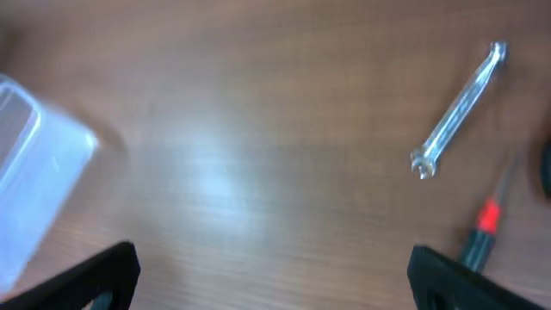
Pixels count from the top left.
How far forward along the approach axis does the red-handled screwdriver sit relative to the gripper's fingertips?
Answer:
9.6 cm
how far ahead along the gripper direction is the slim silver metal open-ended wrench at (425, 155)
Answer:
16.6 cm
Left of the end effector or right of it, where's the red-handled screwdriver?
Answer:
right
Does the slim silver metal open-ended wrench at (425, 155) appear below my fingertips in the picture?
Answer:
no
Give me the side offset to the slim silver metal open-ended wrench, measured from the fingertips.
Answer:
right 14.2 cm
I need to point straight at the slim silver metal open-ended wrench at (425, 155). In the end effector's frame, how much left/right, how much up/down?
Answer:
right 14.2 cm, then down 3.8 cm
